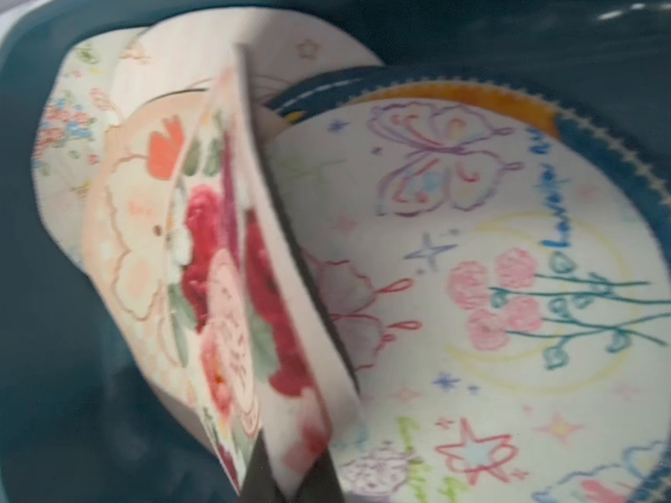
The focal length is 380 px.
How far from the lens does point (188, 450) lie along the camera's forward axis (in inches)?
8.77

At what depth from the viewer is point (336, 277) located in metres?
0.161

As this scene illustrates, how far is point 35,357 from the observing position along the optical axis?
198mm

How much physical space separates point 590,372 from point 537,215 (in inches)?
2.00

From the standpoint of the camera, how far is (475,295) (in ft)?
0.492

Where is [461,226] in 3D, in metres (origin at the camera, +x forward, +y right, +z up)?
(0.149, 0.045, 0.009)

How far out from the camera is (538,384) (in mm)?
146

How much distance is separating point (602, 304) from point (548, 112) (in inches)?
2.46

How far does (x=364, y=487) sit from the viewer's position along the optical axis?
0.171 meters

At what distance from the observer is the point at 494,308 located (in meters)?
0.148

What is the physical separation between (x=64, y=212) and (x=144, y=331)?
0.081 m

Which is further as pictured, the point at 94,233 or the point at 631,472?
the point at 94,233

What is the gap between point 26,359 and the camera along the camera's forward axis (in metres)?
0.195

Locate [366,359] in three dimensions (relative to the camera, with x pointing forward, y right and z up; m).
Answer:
(0.164, 0.011, -0.041)

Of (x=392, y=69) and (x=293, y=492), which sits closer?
(x=293, y=492)

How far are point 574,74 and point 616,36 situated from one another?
0.048ft

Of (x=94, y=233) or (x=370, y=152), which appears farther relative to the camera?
(x=94, y=233)

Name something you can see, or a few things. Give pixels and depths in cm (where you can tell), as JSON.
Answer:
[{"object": "rose-print coaster", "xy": [225, 307]}, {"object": "butterfly coaster", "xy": [485, 277], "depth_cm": 14.8}]
